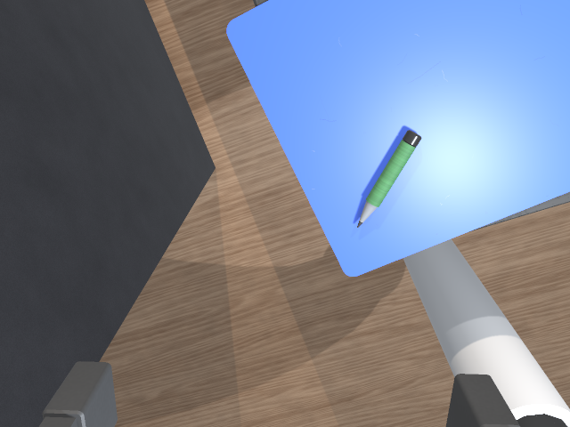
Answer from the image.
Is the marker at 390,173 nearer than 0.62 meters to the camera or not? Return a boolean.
True
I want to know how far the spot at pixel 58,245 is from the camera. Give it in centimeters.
44.4 centimeters
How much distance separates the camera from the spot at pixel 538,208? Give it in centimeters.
39.6 centimeters
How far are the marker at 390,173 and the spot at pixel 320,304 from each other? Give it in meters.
0.839 meters
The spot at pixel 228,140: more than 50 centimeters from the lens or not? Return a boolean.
True
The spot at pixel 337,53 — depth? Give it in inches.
14.0 inches
